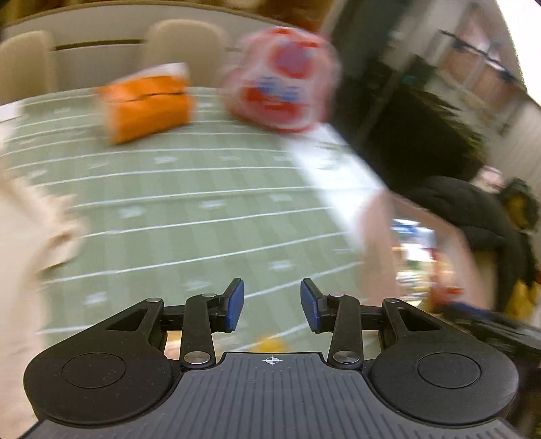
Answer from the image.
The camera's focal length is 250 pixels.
[request] Measure the straight-line distance from the box at [378, 236] to the green checked tablecloth at [189, 209].
[reply] Estimated: 0.245 m.
[request] What's farther from the viewpoint: the green checked tablecloth at [189, 209] or the point at [297, 213]?
[reply] The point at [297, 213].
[request] Find the depth of the point at [238, 108].
[reply] I'd estimate 0.445 m.
[request] Say the depth of the point at [75, 244].
[reply] 0.201 m from the camera.
[request] How much distance separates the camera from the box at [378, 236]?
[reply] Maybe 0.320 m.
[request] How distant is the point at [442, 58] from the point at [76, 283]?
[reply] That's roughly 2.940 m.
[request] Compared with the point at [76, 283], is the point at [213, 263] closer to the camera? True or false?
[reply] False.
